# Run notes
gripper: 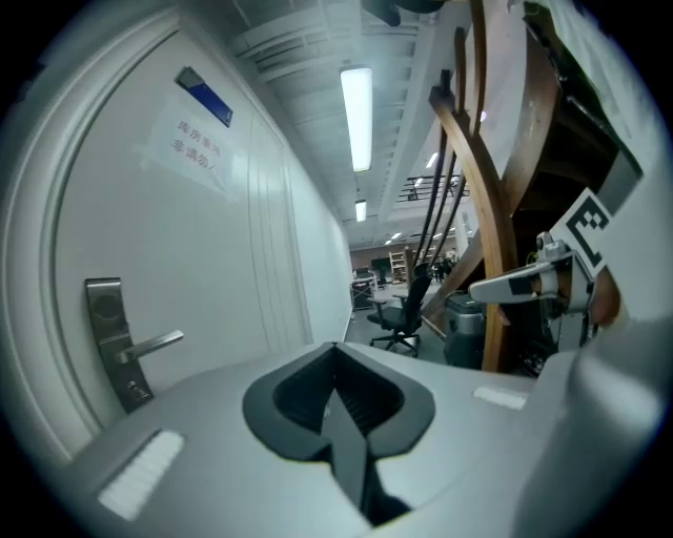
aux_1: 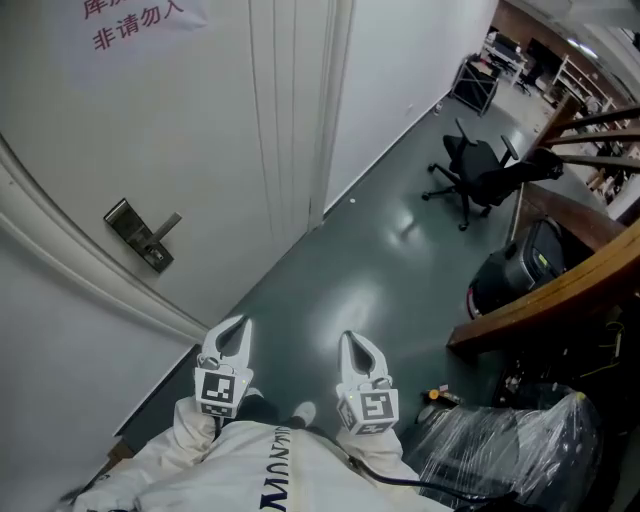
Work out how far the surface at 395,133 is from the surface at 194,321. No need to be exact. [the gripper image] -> Around 2.2 metres.
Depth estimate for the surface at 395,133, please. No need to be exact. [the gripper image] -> Around 1.4 metres.
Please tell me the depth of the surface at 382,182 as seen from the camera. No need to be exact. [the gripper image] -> Around 2.5 metres.
